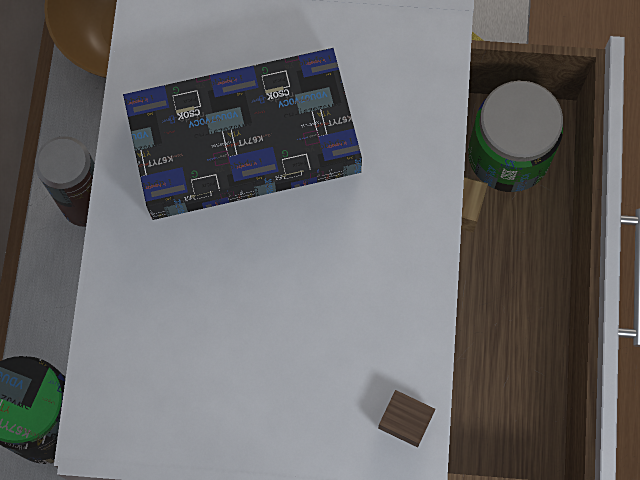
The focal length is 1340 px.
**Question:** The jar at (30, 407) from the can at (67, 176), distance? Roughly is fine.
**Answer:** 0.2 meters

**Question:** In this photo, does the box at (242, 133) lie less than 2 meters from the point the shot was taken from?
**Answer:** Yes

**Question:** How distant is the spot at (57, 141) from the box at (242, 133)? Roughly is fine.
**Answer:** 0.3 meters

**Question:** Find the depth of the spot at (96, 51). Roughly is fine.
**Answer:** 1.4 meters

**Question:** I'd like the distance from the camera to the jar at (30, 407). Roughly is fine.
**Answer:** 1.2 meters

